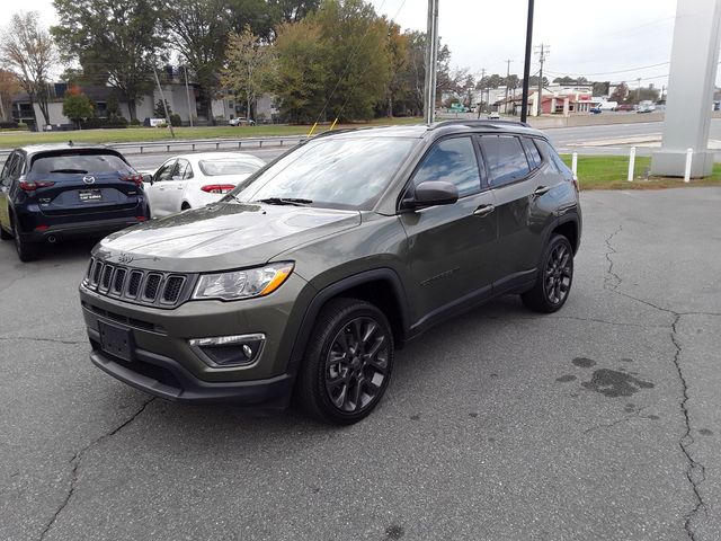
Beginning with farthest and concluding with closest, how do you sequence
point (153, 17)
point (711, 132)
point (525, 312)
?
point (153, 17) → point (711, 132) → point (525, 312)

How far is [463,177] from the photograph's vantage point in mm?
4273

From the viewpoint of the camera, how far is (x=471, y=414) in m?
3.53

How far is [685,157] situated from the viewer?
14.8 m

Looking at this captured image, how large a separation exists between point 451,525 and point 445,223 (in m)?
2.02

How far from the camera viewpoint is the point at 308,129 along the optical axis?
182ft

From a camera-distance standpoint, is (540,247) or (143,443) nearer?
(143,443)

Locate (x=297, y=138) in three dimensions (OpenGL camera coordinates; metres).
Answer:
(-4.48, 9.48, -40.56)

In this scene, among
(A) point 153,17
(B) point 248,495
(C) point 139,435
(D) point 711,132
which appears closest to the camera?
(B) point 248,495

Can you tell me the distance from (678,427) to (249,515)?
249 centimetres

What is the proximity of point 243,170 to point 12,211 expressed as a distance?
3327mm

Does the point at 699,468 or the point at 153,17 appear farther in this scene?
the point at 153,17

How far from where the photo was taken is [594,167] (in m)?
19.0

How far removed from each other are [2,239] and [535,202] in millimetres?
9382

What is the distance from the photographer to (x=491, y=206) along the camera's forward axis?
435 centimetres

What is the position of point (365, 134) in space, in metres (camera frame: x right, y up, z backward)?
(0.04, 1.08, -4.51)

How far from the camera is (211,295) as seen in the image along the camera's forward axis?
9.39 ft

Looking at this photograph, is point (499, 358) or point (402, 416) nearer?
point (402, 416)

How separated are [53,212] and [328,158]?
5110 millimetres

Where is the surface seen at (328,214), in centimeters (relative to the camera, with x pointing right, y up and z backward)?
(-20, 35, -354)

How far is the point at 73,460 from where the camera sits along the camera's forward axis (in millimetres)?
3133

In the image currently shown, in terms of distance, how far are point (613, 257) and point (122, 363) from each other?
653 centimetres

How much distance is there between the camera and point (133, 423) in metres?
3.51
